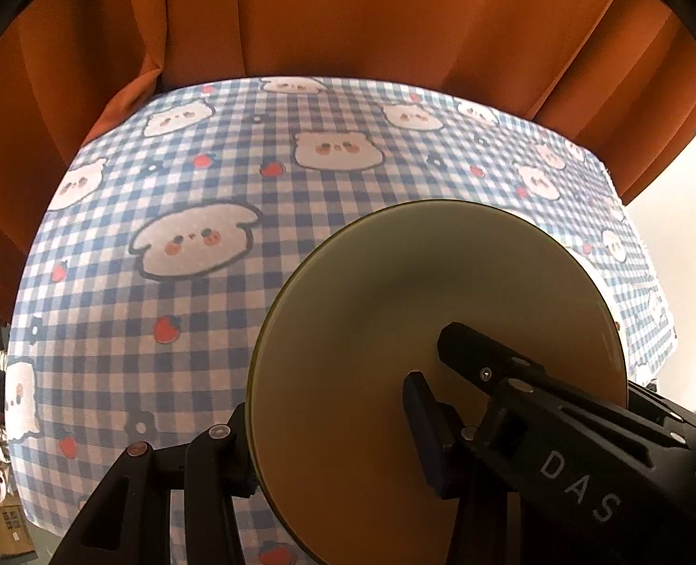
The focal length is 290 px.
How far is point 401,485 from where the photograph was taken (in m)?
0.092

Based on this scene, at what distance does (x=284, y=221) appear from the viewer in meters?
0.248

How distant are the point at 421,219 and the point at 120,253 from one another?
252mm

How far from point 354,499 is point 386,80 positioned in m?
0.559

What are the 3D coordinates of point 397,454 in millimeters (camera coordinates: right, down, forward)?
(20, 68, 100)

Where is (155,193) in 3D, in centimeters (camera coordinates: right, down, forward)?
(-19.3, -9.3, 23.8)

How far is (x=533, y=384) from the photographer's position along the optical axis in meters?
0.072

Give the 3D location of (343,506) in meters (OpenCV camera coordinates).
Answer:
(-0.001, 0.072, 0.074)

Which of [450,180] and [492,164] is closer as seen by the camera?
[450,180]

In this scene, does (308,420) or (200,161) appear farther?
(200,161)

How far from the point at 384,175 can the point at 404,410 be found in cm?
25.6

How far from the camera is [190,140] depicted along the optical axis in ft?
0.921

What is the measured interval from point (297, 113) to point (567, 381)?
39.1 cm

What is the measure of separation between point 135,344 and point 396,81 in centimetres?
53.9

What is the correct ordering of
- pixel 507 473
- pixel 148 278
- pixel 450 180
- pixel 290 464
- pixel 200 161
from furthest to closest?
1. pixel 450 180
2. pixel 200 161
3. pixel 148 278
4. pixel 290 464
5. pixel 507 473

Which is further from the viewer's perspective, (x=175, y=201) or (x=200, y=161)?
(x=200, y=161)

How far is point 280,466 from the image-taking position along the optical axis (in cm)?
6.8

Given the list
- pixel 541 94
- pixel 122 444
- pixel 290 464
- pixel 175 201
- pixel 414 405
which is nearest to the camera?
pixel 290 464

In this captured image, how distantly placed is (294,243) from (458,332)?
0.164 m

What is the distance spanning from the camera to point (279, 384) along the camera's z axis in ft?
0.261

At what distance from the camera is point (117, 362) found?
0.539 ft

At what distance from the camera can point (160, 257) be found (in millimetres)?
210

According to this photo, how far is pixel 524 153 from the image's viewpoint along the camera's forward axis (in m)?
0.429
